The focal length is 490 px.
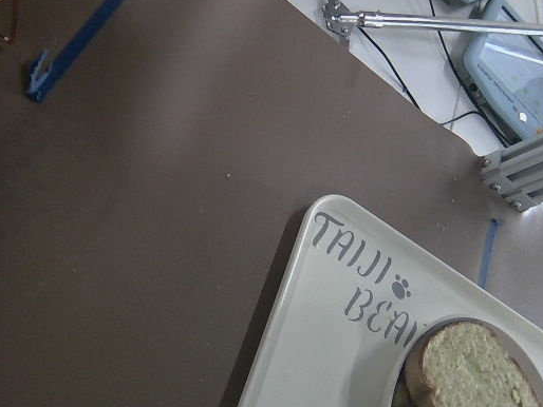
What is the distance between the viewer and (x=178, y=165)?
0.34 meters

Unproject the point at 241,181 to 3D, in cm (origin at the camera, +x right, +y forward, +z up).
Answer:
(-2.2, 36.4, 1.6)

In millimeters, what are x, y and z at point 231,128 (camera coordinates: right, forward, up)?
(-30, 375, 57)

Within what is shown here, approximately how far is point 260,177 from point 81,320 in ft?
0.53

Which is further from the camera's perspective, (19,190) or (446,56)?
(446,56)

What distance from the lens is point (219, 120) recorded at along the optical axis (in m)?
0.37

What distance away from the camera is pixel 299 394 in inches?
13.06

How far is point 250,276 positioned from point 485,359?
18.7 cm

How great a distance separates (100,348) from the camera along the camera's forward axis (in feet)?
0.92

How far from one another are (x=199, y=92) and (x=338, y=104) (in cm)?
13.4

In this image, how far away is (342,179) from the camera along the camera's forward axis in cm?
41.5

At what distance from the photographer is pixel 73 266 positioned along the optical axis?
0.29 m

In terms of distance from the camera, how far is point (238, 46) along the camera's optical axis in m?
0.40

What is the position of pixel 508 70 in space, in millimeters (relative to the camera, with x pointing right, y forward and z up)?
(367, 769, 207)

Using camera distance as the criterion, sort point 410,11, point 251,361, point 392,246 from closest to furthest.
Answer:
1. point 251,361
2. point 392,246
3. point 410,11

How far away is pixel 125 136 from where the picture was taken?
329mm

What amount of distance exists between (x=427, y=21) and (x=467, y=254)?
37.0cm

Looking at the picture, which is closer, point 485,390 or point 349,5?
point 485,390

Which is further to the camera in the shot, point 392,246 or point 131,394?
point 392,246

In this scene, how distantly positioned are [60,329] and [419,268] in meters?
0.29

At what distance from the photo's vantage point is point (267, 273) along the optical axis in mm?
350

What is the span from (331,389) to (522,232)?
30.2 cm

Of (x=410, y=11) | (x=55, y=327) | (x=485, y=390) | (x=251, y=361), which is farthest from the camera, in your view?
(x=410, y=11)
